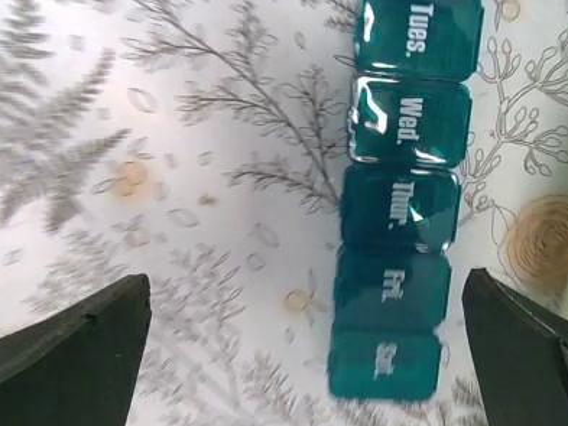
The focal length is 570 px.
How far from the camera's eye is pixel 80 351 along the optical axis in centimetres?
10.7

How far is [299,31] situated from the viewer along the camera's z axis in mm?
200

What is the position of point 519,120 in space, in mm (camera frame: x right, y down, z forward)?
(87, -34, 205)

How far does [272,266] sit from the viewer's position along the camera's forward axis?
0.719 ft

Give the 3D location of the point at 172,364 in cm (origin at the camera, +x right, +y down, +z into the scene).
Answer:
(-4.4, 6.1, 22.9)

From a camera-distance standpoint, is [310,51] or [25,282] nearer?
[310,51]

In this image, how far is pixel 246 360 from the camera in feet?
0.747

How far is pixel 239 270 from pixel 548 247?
0.120 meters

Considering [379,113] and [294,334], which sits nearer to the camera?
[379,113]

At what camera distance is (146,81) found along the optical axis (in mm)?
205

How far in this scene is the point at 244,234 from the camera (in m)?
0.217

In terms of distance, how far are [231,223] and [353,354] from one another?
66mm

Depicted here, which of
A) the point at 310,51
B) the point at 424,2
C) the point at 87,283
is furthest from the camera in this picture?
the point at 87,283

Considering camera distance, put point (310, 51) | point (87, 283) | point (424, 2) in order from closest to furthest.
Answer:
point (424, 2), point (310, 51), point (87, 283)

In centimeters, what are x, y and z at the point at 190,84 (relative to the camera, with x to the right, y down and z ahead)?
(-3.3, -4.6, 20.5)

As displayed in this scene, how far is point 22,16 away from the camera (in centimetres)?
20.1

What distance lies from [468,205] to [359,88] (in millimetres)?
66

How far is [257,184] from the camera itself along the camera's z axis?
0.212m

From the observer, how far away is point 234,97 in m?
0.206

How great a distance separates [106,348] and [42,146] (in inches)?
4.62

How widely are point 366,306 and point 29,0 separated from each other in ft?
0.518

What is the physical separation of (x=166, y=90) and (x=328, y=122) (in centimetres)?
5.9

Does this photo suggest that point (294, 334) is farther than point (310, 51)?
Yes
